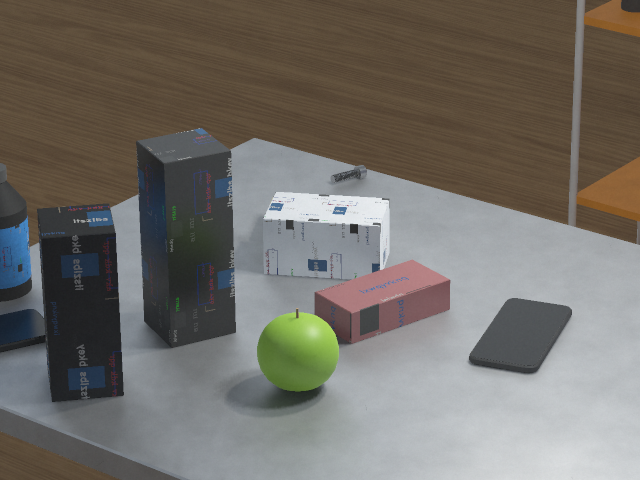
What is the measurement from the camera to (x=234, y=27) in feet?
17.82

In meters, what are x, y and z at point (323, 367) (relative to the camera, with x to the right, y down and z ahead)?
(0.003, 0.123, 2.177)

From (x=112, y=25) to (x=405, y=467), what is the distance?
11.501ft

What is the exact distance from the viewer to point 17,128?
4843mm

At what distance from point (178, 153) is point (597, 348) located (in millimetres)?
467

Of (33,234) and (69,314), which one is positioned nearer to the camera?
(69,314)

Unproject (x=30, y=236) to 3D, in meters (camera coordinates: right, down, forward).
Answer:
(-0.555, -0.007, 4.330)

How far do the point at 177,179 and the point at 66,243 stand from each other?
152 mm

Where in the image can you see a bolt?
(350, 174)

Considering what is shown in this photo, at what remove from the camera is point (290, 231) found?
242.6 centimetres

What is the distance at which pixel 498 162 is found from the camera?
15.247 ft

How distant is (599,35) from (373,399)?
328.6 cm

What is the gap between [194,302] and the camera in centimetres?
228.7

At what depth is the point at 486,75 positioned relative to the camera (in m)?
5.12

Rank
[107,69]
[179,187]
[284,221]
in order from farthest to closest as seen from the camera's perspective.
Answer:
[107,69] > [284,221] > [179,187]

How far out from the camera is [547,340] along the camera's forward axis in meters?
2.29

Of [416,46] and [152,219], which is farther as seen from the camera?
[416,46]

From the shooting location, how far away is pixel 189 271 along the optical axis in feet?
7.45
